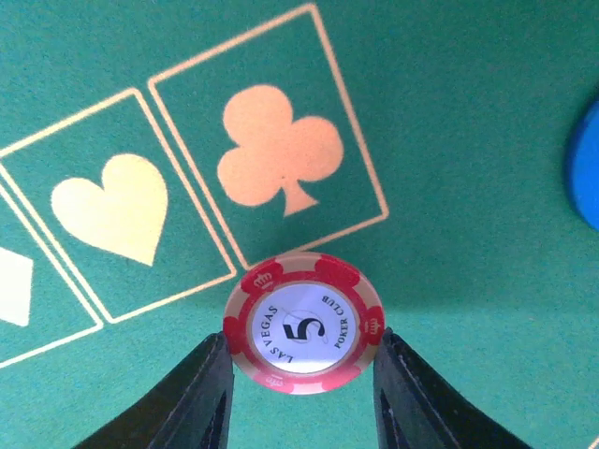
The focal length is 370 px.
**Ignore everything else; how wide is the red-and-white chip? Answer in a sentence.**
I'd put it at 39 millimeters.

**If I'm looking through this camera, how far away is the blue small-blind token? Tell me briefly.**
91 millimeters or so.

